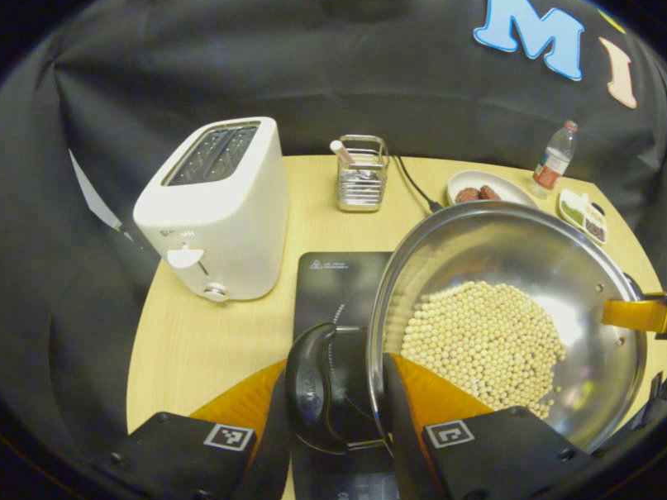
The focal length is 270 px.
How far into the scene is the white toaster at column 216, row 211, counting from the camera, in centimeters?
21.3
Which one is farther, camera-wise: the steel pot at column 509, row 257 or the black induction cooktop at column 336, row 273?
black induction cooktop
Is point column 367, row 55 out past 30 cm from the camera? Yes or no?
yes
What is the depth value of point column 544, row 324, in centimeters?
20.0
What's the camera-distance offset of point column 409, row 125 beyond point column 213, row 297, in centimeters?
20.0
